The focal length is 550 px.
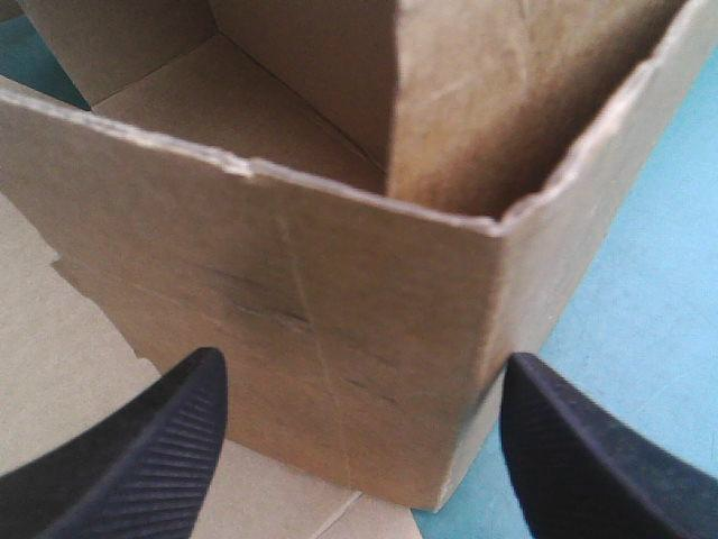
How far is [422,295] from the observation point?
0.087 metres

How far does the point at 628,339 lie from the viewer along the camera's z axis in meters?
0.245

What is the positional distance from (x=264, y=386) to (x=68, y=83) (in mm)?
273

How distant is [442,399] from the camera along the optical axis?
4.59 inches

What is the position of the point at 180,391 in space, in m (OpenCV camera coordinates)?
(-0.031, 0.026, 0.096)

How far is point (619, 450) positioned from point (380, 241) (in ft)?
0.152

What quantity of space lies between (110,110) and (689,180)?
32.0cm

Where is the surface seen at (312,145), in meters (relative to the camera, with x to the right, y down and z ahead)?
(-0.025, -0.054, 0.307)

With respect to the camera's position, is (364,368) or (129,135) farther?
(364,368)

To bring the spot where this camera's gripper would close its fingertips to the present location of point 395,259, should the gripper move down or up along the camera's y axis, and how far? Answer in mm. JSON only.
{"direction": "up", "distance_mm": 30}

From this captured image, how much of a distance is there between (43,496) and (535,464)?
0.259 feet

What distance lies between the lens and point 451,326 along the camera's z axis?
0.091 meters

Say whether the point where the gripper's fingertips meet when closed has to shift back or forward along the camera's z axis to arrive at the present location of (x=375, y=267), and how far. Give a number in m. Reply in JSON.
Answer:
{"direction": "back", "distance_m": 0.036}

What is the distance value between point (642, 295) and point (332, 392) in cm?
17.9

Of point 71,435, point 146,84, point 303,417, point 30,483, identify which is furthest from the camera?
point 146,84

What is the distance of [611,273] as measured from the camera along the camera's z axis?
261 millimetres

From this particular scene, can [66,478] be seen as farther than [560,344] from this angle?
No

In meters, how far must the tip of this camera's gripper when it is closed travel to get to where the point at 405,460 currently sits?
0.054

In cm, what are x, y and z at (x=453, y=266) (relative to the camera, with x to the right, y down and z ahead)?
(1.4, 0.3, 7.8)

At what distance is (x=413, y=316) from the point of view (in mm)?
93

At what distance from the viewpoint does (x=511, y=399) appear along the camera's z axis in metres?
0.114

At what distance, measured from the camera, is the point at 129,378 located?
0.252m

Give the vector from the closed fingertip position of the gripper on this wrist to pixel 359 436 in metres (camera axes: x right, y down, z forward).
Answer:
(-0.001, 0.024, 0.039)

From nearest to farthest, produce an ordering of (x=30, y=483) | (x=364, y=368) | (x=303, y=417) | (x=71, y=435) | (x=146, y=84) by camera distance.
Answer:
(x=30, y=483)
(x=364, y=368)
(x=303, y=417)
(x=71, y=435)
(x=146, y=84)

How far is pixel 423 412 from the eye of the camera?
12.7cm

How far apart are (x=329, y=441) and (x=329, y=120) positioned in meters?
0.189

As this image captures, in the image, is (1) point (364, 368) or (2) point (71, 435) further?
(2) point (71, 435)
